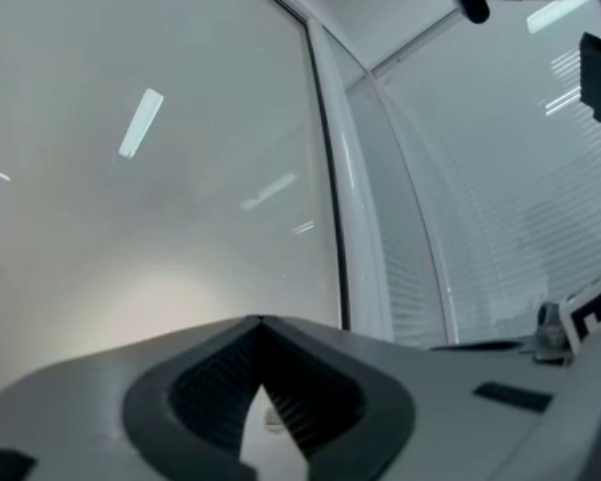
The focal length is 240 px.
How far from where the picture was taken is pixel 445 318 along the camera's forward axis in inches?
27.14

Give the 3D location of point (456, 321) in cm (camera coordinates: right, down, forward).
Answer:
(47.4, 25.8, 68.7)

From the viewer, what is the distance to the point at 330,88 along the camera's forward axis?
613 mm

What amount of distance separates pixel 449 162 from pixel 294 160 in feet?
2.198

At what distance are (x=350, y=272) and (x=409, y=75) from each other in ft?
3.582

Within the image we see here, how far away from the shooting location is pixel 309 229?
43.2 centimetres

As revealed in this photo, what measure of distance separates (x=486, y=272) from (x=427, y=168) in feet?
1.390

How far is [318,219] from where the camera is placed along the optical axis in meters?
0.462

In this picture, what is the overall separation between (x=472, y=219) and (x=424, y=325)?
38.1 cm

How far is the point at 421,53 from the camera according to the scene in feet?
3.036

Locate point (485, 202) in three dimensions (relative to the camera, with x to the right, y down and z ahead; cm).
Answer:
(60.3, -10.2, 69.7)

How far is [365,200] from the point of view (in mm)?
481

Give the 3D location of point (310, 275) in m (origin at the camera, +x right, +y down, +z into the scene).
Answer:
(0.018, 0.059, 0.407)

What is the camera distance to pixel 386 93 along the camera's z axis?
104.6 centimetres

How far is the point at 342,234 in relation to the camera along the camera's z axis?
465mm

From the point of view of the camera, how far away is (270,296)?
30.2 cm
